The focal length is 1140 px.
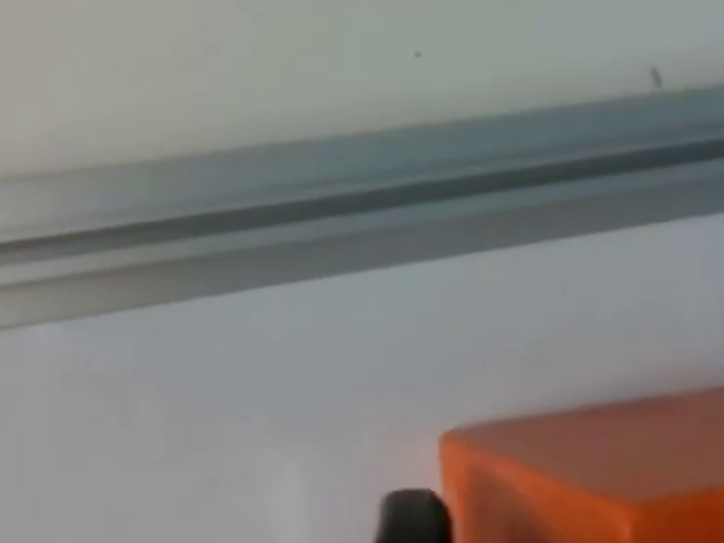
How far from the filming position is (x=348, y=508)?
151 mm

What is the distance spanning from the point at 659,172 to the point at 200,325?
6.8 cm

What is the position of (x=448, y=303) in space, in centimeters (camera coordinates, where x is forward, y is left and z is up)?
(15.4, -1.2, -0.4)

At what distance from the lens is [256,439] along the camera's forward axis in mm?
148

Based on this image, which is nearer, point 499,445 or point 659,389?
point 499,445

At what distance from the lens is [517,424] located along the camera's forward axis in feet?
0.493

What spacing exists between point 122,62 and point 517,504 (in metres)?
0.076

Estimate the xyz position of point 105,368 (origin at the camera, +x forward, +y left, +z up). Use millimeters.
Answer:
(144, 32, -12)

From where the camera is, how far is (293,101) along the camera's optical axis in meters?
0.154

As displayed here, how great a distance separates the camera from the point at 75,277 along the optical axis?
0.471 feet

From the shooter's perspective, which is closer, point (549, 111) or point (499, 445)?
point (499, 445)

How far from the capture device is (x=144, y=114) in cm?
14.9

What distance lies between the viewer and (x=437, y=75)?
158 mm

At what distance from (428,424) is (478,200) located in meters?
0.031

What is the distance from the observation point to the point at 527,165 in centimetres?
15.7

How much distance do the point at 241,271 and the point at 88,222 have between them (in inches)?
0.79

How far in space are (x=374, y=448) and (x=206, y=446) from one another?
2.2 centimetres

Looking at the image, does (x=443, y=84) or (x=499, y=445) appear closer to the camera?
(x=499, y=445)

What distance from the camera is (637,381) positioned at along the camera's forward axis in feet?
0.527

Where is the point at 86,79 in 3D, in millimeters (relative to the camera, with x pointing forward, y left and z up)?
(147, 35, 25)
